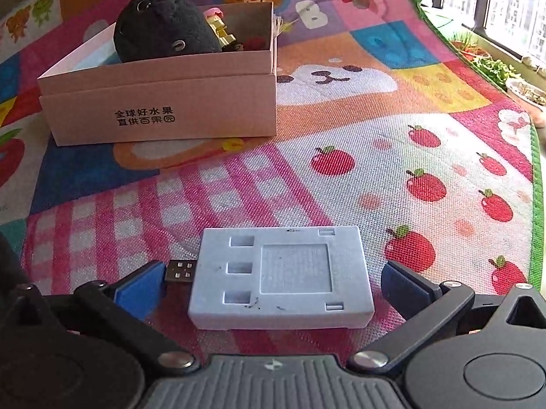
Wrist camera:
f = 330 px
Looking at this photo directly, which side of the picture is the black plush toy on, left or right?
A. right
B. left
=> B
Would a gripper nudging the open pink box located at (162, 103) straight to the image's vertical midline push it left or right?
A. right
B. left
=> A
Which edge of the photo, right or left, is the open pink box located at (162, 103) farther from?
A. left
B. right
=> B
